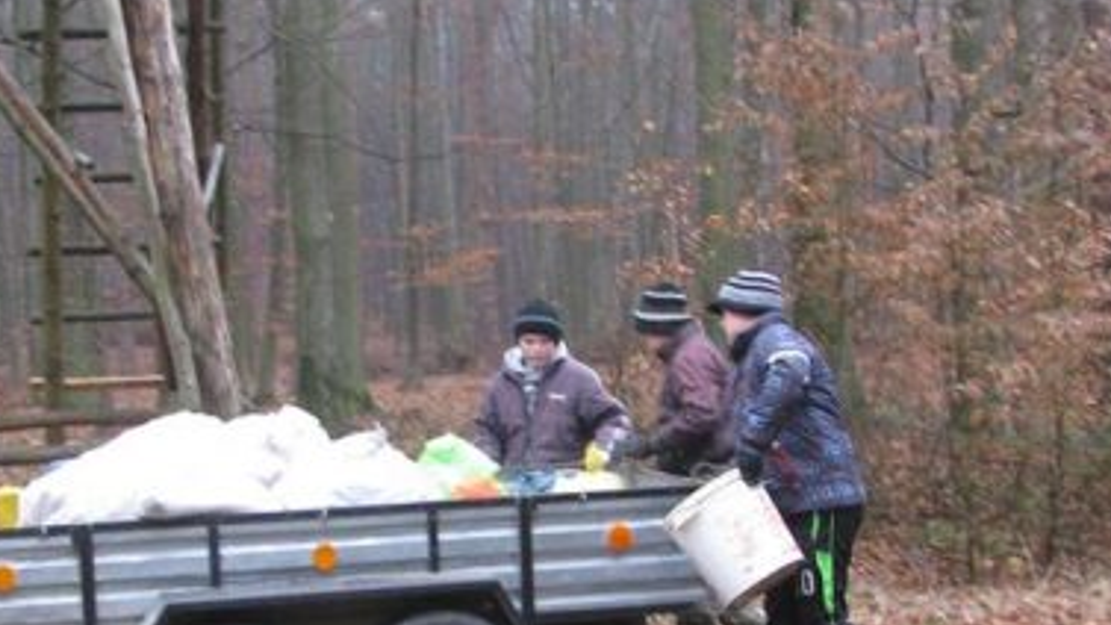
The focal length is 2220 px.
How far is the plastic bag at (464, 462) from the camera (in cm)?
952.3
